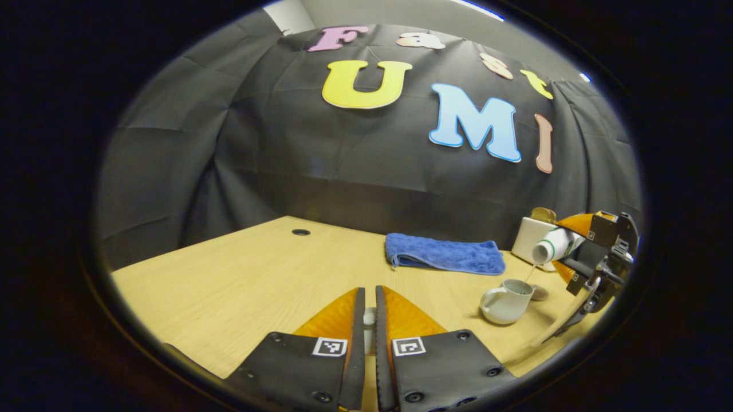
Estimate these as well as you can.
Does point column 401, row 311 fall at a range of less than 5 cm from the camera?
no
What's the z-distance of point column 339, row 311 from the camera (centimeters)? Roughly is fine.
10 cm
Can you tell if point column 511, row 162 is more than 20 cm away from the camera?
yes
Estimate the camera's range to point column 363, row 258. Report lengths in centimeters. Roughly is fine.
40 cm
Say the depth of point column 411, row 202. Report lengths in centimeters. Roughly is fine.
57 cm
